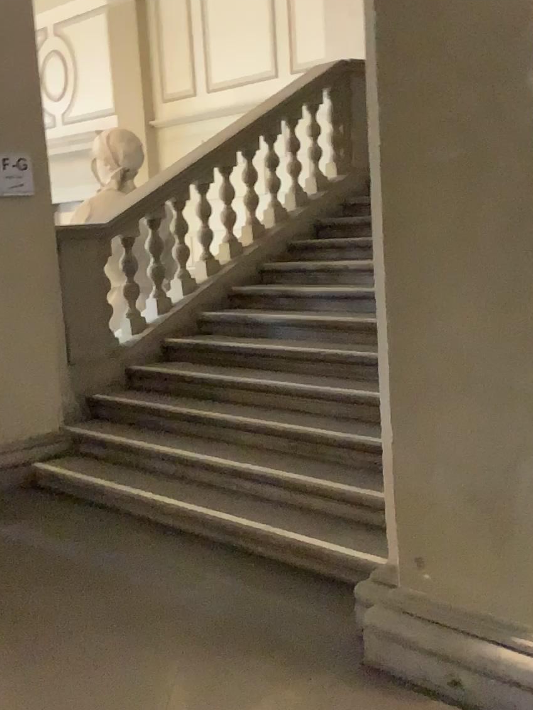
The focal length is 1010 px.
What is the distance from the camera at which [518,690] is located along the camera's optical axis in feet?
9.37

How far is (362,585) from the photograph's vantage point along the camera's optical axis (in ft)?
11.1

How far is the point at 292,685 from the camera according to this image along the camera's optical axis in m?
3.17

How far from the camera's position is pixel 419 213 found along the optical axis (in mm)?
3002

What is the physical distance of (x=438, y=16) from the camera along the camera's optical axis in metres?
2.87

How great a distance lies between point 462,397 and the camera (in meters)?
3.00

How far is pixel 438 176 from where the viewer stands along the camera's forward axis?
9.65 feet

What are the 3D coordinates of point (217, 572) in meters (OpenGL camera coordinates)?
(-0.21, -0.92, -4.26)

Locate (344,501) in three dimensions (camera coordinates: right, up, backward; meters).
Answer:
(0.35, -0.66, -4.55)

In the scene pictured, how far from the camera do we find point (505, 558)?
2.97 metres

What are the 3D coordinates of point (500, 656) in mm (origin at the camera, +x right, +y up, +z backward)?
(675, -874, -2917)

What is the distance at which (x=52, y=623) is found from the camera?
149 inches
